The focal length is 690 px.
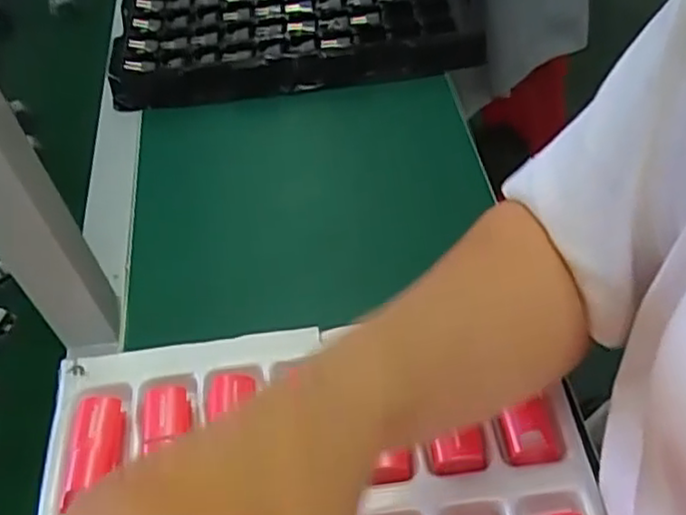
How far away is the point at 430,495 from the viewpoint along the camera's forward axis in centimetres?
39.6

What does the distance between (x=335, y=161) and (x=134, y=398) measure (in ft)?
1.00

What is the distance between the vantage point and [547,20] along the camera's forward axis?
0.95m

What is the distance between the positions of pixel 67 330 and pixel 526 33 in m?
0.72

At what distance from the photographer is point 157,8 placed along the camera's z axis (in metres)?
0.73

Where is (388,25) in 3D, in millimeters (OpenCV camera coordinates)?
(43, -224, 664)

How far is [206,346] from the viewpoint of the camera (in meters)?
0.46

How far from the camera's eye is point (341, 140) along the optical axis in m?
0.65

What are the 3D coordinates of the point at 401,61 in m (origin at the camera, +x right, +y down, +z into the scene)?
(0.054, -0.182, 0.638)

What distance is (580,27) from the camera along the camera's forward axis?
101.4 cm

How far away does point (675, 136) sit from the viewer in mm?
272

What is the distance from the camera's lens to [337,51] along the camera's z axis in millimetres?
654

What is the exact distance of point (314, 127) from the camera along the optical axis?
0.65m

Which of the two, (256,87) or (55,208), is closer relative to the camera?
(55,208)

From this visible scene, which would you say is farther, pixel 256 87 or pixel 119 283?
pixel 256 87

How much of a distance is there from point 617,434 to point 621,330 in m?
0.05

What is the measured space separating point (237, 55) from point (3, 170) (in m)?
0.34

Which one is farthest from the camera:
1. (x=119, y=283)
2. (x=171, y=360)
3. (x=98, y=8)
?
(x=98, y=8)

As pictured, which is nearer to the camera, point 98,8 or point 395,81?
point 395,81

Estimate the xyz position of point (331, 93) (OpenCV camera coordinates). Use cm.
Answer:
(-1.2, -15.5, 64.9)

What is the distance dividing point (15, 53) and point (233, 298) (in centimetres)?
41.4

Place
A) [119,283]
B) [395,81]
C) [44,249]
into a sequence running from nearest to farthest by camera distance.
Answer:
[44,249] → [119,283] → [395,81]

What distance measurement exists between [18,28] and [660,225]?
0.78 m
